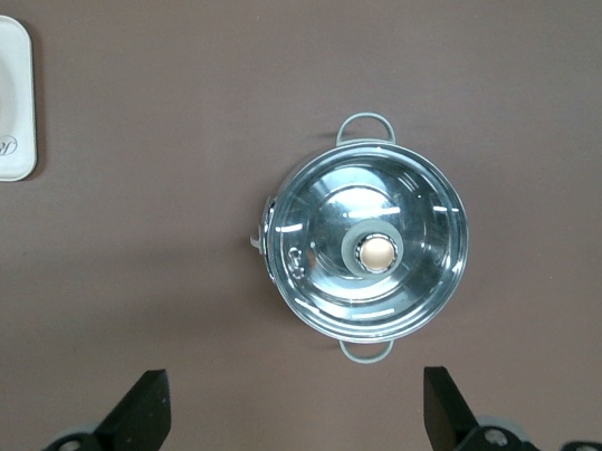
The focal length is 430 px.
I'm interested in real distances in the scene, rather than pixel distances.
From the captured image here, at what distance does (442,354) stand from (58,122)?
65.7 cm

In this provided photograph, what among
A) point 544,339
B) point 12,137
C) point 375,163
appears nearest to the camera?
point 375,163

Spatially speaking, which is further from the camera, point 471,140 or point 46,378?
point 46,378

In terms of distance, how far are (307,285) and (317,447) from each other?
295 mm

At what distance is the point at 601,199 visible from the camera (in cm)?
63.1

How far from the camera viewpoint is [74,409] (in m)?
0.668

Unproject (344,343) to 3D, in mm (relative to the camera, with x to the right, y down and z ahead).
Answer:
(66, 178, 653)

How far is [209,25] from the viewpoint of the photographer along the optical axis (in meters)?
0.601

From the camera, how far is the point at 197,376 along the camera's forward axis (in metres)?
0.663

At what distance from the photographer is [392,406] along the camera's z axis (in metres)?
0.669

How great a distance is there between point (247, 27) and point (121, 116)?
217mm

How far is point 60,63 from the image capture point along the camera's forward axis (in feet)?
1.992

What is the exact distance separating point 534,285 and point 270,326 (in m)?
0.409

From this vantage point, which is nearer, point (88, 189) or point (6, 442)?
point (88, 189)

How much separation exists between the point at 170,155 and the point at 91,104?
5.06 inches

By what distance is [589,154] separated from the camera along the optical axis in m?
0.623

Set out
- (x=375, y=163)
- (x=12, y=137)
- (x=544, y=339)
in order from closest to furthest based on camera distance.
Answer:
(x=375, y=163), (x=12, y=137), (x=544, y=339)

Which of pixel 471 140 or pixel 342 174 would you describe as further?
pixel 471 140

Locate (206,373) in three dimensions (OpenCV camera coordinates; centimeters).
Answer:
(-14.2, 22.3, 66.2)

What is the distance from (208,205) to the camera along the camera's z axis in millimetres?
632

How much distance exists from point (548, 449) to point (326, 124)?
628mm

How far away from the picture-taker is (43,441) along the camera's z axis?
67.4 centimetres

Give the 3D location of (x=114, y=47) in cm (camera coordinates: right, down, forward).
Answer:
(-25.7, -24.7, 60.5)
